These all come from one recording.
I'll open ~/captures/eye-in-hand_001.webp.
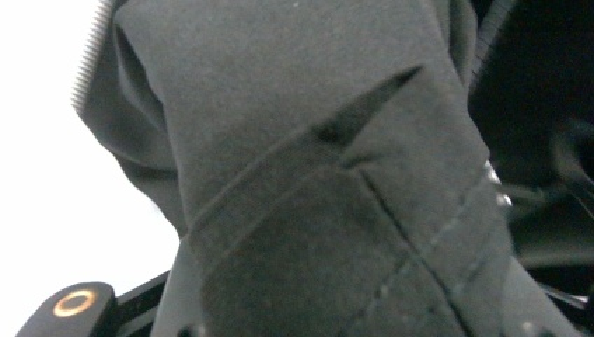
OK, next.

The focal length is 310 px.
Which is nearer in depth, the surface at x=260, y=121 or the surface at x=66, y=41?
the surface at x=260, y=121
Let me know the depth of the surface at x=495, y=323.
5.8 centimeters
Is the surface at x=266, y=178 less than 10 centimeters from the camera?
yes
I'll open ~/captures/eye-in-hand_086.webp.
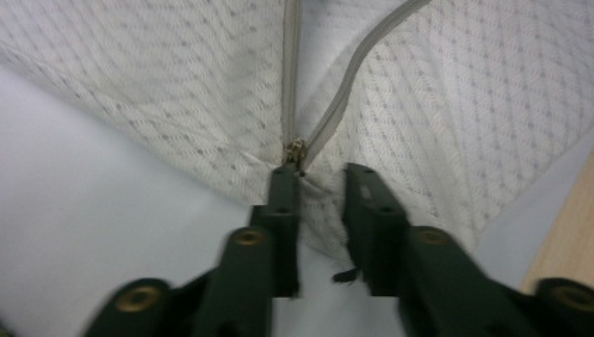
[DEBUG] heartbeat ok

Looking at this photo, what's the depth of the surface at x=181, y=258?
12.6 centimeters
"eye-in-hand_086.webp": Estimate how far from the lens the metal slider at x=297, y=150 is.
13.6 centimeters
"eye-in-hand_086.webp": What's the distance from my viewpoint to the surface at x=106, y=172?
13.5 centimeters
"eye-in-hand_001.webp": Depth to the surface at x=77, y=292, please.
6.5 centimeters
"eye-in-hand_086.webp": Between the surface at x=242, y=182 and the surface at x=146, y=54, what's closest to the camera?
the surface at x=242, y=182
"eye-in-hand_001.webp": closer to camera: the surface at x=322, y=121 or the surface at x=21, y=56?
the surface at x=322, y=121
